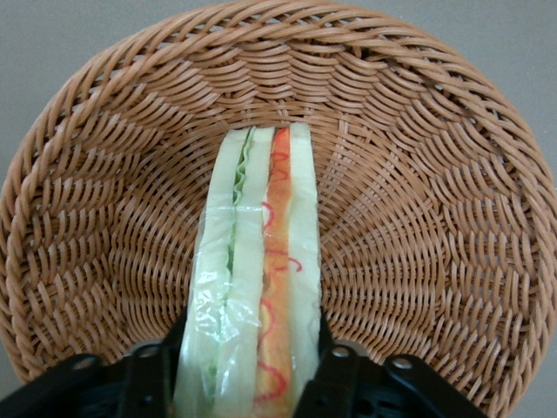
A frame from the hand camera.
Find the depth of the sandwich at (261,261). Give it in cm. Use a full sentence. Looking through the camera, the sandwich at (261,261) is about 12.6 cm away.
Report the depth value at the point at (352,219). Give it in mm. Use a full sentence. The camera is separated from the point at (352,219) by 208 mm.
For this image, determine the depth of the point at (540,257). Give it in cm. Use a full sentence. From where the picture was taken, the point at (540,257) is about 17.0 cm away.
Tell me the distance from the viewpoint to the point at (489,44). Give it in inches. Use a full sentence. Measured from the camera, the point at (489,44) is 7.7 in away.
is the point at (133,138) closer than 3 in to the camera no
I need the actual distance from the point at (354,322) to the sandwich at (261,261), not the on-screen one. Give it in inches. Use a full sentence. A string stretched from the point at (354,322) to the sandwich at (261,261) would measure 5.0 in.
